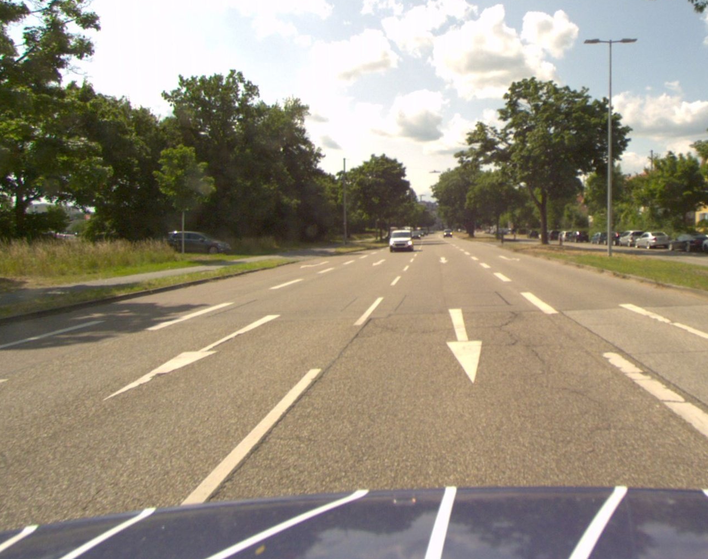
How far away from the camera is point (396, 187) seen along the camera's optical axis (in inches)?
2578

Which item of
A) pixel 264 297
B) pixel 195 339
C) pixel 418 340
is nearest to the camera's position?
pixel 418 340

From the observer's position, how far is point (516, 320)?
9.00m

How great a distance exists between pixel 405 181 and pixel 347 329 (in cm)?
5718

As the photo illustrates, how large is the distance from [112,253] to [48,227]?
53.7 feet

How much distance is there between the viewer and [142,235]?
147 feet

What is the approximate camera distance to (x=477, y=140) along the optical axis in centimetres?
3393

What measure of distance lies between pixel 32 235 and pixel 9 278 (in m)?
18.7

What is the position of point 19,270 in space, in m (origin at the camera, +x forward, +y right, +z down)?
(20.39, -11.31, -0.46)

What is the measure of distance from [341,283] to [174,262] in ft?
44.6

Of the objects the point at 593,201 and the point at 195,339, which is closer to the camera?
the point at 195,339

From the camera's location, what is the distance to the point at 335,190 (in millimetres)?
69960

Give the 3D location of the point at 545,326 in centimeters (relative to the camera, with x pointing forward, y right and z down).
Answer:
(820, 331, 82)

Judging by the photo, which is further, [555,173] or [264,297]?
[555,173]

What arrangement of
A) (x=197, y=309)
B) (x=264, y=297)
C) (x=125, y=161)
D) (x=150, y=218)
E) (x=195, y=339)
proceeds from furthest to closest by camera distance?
(x=150, y=218) > (x=125, y=161) > (x=264, y=297) > (x=197, y=309) > (x=195, y=339)

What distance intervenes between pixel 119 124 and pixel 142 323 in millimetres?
28179

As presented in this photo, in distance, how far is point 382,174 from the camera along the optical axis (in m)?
66.5

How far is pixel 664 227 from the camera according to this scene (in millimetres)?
41496

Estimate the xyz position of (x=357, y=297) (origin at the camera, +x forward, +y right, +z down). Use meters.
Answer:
(13.60, 0.23, 0.46)

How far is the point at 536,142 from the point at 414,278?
19.9 metres

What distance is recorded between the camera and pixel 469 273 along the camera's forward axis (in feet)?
62.1

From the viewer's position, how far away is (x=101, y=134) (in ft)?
113

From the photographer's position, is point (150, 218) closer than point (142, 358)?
No
